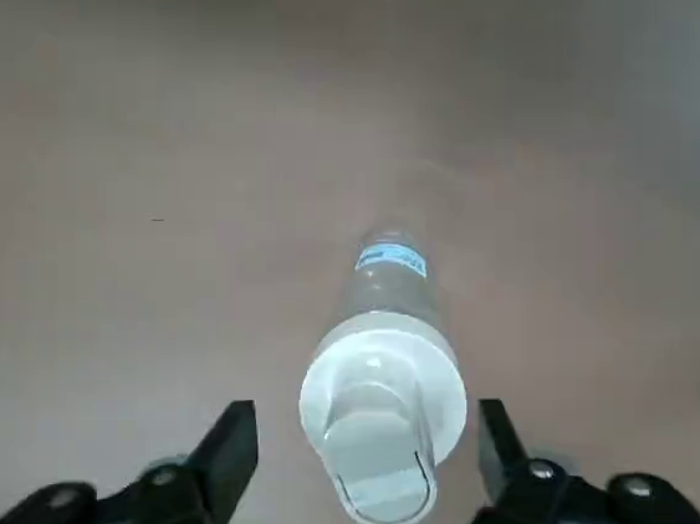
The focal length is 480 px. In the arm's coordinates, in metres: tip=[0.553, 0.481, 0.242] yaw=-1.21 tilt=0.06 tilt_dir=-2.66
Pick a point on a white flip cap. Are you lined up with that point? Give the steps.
White flip cap: at (382, 422)
Where the gripper would land: (370, 411)
Offset right in the image ≈ 0.004 m
Offset up in the image ≈ 0.008 m (as if seen from straight overhead; perspective puts the point's pixel below the landing spot)
Image right, in the arm's axes = (cos(yaw), sin(yaw)) = (cos(-1.21), sin(-1.21)) = (0.353, -0.936)
Image up, in the arm's axes = (-sin(yaw), cos(yaw)) = (0.936, 0.353)
Move = offset right × image right + offset up × image up = 0.004 × (0.353, -0.936) + 0.008 × (0.936, 0.353) = (0.009, -0.001) m
Goal = tip + move = (0.553, 0.481) + (0.009, -0.001) = (0.562, 0.480) m
Length of the move = √(0.009² + (-0.001)²) = 0.009 m
Lined up (within 0.02 m)? 0.009 < 0.02, so yes
